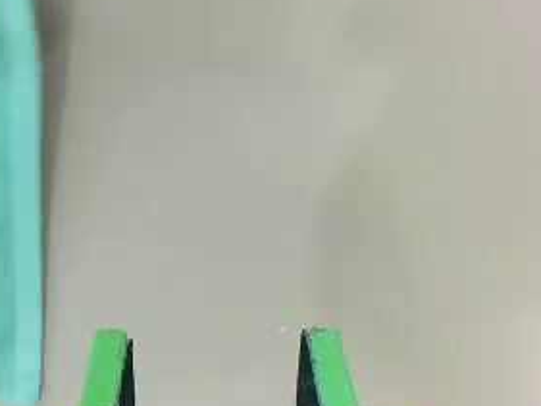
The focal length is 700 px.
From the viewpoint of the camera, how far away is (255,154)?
413mm

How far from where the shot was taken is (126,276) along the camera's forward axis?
1.381ft

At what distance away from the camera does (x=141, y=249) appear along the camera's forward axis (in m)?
0.419

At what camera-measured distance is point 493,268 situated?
1.365 ft

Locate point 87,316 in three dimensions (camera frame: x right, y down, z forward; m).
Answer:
(-0.114, 0.072, 0.423)

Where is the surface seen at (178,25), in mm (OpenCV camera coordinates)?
(-54, -107, 408)

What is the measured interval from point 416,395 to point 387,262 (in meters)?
0.088

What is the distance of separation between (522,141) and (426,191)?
6.9cm

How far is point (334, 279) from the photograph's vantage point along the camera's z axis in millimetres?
419

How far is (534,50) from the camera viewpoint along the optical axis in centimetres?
40.5

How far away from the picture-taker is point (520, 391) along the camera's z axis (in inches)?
16.61

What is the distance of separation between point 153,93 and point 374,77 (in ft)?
0.435

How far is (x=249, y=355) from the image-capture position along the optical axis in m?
0.423

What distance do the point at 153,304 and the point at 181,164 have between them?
88mm

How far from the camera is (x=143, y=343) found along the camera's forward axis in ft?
1.392

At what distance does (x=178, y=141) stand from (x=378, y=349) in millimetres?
176

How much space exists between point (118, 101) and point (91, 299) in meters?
0.124

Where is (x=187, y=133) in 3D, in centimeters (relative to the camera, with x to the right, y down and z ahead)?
(-4.9, -4.1, 41.3)
